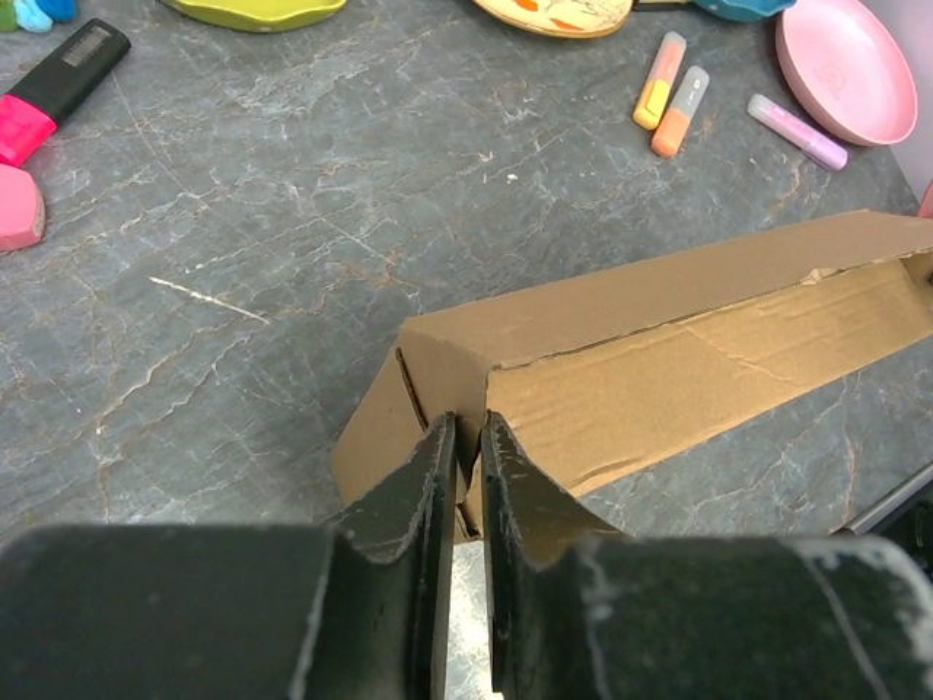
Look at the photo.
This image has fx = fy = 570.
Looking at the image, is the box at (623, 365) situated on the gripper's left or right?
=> right
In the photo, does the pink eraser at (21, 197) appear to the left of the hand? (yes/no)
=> yes
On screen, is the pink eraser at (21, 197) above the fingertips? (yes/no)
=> yes
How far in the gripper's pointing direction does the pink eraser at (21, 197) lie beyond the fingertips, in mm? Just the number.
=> 162
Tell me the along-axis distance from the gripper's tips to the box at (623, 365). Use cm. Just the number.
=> 5
